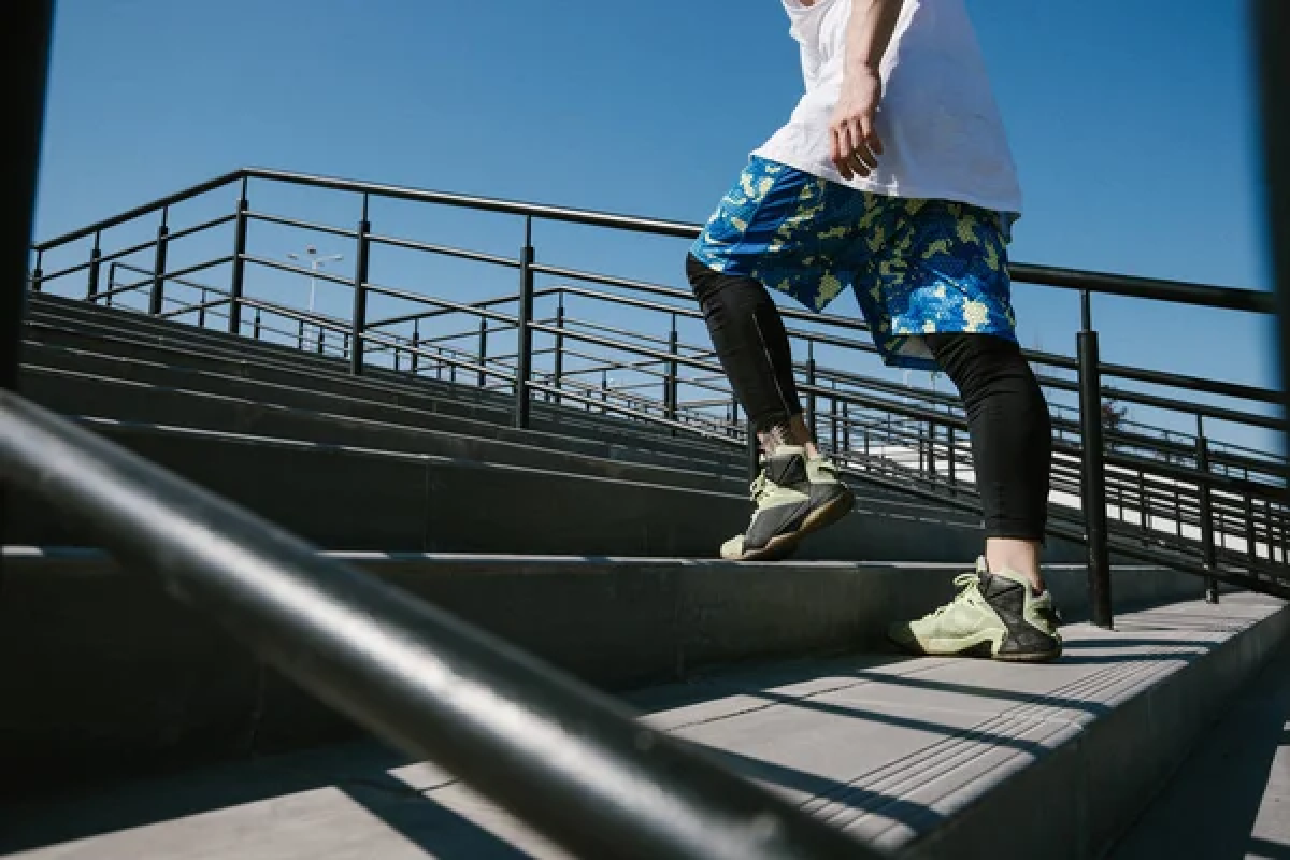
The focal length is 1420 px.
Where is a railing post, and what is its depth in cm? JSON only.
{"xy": [1095, 467], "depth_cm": 297.5}
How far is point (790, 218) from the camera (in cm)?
242.1
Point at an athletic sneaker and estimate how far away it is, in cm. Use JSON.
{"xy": [987, 622], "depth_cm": 240.0}
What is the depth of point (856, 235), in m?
2.458
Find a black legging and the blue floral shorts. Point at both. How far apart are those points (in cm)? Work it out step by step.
Black legging: pixel (962, 360), depth ≈ 236.8 cm
Blue floral shorts: pixel (867, 256), depth ≈ 247.8 cm
Gap across the image ≈ 23.4 cm
Depth gap = 247.8 - 236.8 = 11.0 cm
Distance = √(gap across the image² + depth gap²) = √(23.4² + 11.0²) = 25.9 cm
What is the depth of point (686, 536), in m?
2.802
